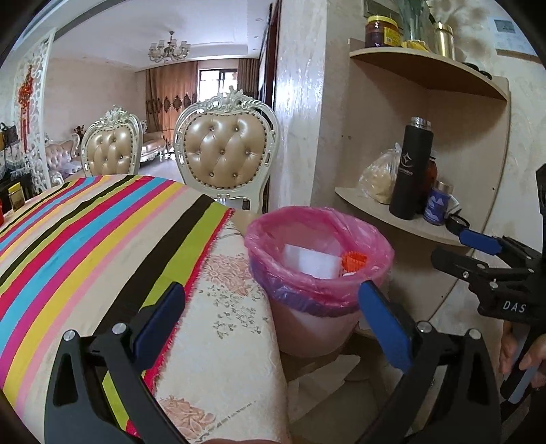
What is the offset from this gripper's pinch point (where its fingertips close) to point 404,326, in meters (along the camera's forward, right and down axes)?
(-0.065, 0.053, 0.006)

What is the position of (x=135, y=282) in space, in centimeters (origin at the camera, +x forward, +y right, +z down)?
(22.9, -18.3, 7.7)

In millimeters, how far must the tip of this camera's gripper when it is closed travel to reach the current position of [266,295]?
126

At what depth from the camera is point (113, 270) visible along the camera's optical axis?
0.789 ft

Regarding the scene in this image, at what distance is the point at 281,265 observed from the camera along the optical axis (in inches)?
10.10

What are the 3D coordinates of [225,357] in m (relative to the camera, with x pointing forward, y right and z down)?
(0.164, -0.045, 0.123)

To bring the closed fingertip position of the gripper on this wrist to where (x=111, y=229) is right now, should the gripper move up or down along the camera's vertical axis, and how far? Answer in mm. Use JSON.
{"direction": "up", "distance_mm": 26}

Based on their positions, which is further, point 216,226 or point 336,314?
point 216,226

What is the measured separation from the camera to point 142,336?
0.202 ft

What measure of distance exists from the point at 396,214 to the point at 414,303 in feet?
1.169

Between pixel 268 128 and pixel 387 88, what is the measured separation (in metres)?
0.639

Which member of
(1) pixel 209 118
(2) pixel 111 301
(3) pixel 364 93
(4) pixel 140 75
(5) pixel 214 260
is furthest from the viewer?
(4) pixel 140 75

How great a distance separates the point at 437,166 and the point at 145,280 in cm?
70.2

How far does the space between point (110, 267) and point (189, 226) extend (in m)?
0.163

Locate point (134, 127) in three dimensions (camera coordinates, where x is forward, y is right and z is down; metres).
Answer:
(0.963, -0.834, -0.586)

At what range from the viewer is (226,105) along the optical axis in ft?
3.046

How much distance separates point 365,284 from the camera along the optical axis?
10.3 centimetres

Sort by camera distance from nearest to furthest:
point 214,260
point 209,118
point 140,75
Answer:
point 214,260
point 209,118
point 140,75

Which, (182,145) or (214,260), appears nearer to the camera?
(214,260)

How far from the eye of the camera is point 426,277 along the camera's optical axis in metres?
0.502

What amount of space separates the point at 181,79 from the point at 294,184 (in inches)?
209.49

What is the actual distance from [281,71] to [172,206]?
1.080 metres

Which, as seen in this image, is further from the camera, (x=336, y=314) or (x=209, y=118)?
(x=209, y=118)

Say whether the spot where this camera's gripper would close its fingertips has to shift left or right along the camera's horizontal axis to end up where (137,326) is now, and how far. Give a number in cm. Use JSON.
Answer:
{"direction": "left", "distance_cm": 5.5}

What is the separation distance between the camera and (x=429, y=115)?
42.4 centimetres

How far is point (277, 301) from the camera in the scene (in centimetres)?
26.1

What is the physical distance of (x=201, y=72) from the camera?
4042 mm
